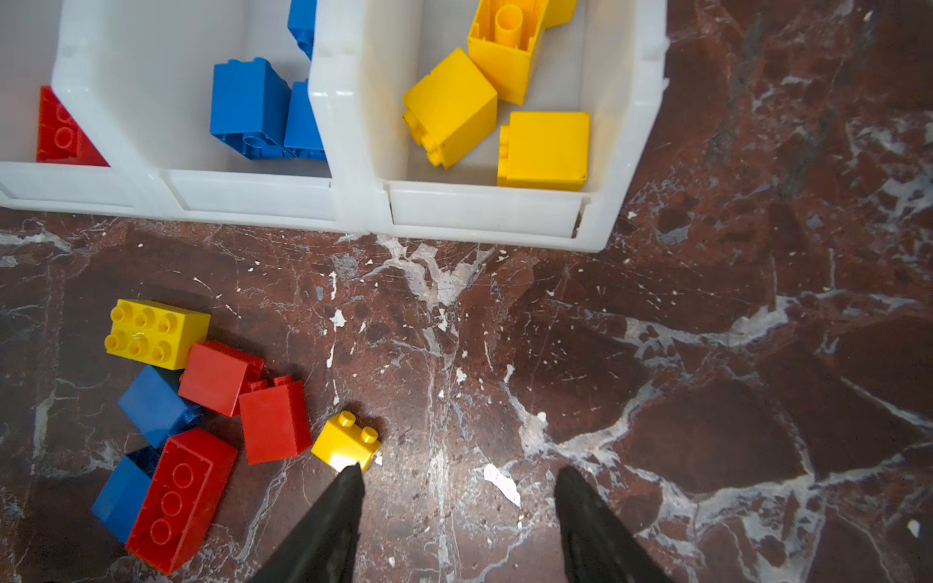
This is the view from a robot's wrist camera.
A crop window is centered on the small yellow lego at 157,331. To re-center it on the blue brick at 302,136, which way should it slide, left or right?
right

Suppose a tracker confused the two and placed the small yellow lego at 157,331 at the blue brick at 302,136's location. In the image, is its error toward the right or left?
right

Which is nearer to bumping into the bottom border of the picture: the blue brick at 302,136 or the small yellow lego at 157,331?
the small yellow lego

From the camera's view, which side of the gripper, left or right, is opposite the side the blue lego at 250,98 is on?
right

